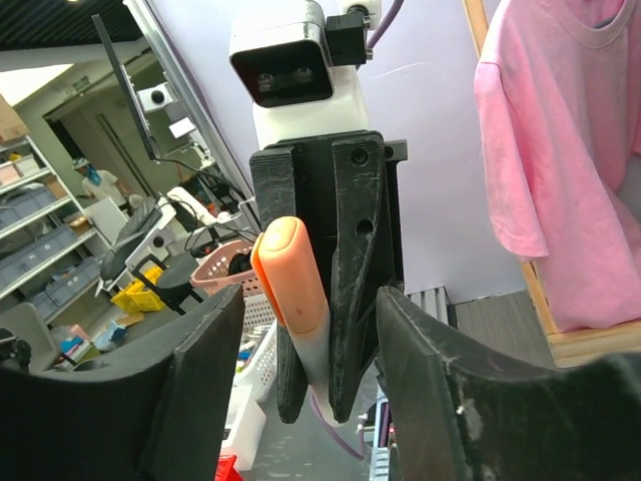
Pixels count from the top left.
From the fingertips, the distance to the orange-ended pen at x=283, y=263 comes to 25 millimetres.
